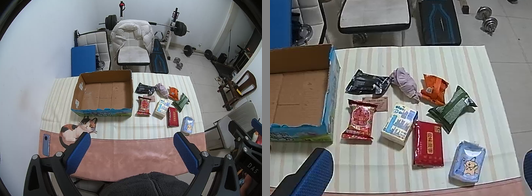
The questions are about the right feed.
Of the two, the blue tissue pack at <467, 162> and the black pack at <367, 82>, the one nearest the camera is the blue tissue pack.
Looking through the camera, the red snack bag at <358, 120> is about 58.0 cm away.
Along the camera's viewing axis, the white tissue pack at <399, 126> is 56.5 cm out.
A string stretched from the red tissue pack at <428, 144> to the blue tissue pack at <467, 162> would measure 11.0 cm.
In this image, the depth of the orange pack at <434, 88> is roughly 63.7 cm.
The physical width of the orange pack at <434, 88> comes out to 6.5 cm.
